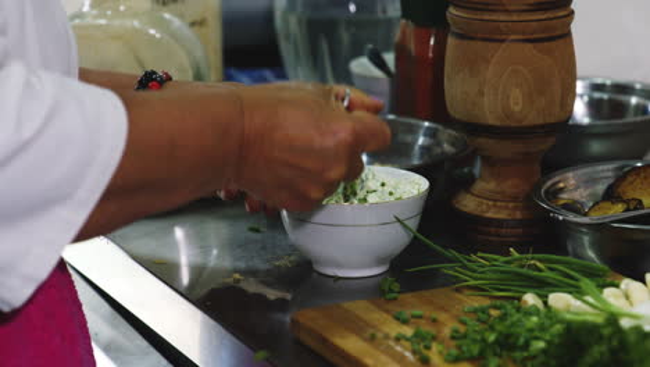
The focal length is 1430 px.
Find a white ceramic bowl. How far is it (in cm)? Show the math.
Position in the image: (356, 231)
Edge pixels: (300, 250), (421, 210)
Apparent size = √((421 - 300)² + (250 - 210)²) = 127 px
Physical size ≈ 11.3 cm
Depth = focal length · physical size / apparent size = 1430 · 11.3 / 127 = 127.2 cm
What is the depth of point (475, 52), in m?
1.332
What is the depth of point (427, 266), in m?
1.293
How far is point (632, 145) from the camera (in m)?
1.473
